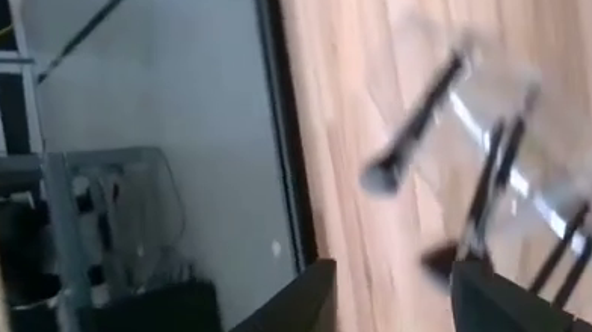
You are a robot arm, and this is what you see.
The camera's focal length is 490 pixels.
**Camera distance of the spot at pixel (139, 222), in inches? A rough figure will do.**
In camera coordinates, the spot at pixel (139, 222) has a depth of 121 in.

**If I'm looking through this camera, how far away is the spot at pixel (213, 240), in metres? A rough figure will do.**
The spot at pixel (213, 240) lies at roughly 2.43 m from the camera.

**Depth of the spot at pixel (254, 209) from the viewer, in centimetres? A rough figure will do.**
In this image, the depth of the spot at pixel (254, 209) is roughly 213 cm.

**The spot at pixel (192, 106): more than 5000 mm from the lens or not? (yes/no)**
No

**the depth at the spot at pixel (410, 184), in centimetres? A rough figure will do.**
The depth of the spot at pixel (410, 184) is 39 cm.

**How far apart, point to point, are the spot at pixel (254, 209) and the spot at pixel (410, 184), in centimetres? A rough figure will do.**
Taking depth into account, the spot at pixel (254, 209) and the spot at pixel (410, 184) are 177 cm apart.

